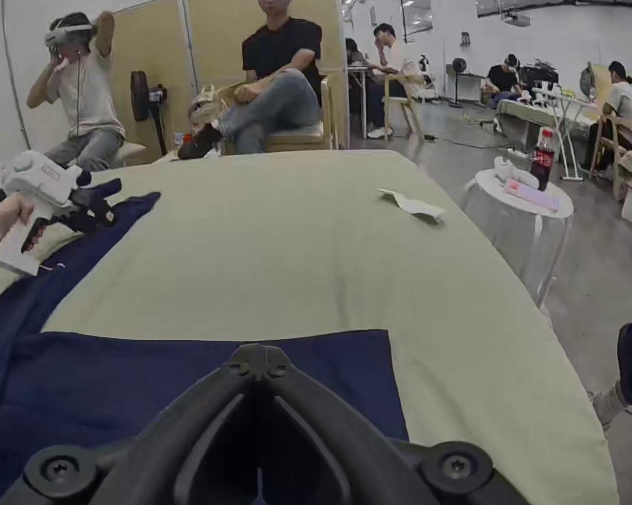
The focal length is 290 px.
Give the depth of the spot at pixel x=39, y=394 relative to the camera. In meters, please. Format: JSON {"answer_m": 0.165}
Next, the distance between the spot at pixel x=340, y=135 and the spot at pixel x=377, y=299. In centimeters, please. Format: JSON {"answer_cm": 148.4}
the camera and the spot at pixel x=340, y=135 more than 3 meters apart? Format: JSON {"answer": false}
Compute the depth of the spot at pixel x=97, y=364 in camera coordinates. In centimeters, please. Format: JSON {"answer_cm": 21.7}
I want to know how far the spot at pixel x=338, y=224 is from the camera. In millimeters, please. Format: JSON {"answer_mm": 486}
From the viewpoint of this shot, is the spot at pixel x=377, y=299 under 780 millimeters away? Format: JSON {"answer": true}
